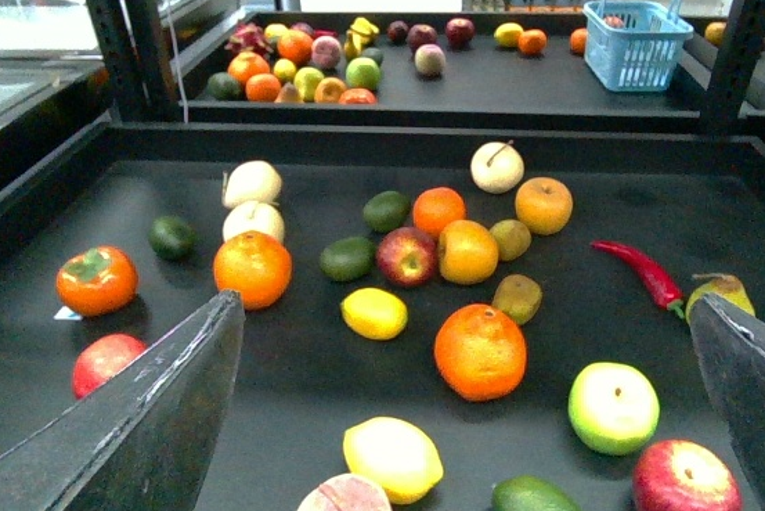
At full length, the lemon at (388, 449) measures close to 88 mm.
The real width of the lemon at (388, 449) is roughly 56 mm.
